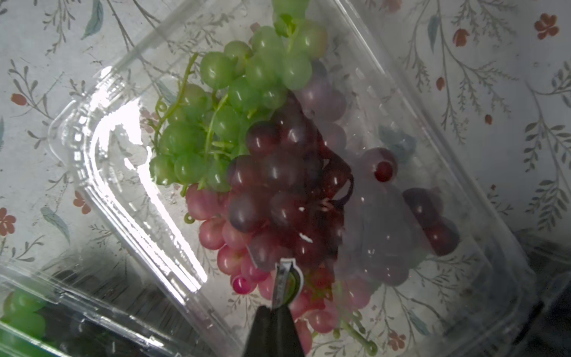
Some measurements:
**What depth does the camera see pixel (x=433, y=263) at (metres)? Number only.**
0.21

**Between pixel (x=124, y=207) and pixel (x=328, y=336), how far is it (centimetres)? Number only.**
19

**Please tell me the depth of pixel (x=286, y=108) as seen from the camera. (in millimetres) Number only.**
135

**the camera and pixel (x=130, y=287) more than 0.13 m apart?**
yes

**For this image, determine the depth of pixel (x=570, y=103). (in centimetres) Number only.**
20

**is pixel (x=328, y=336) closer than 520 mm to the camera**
yes

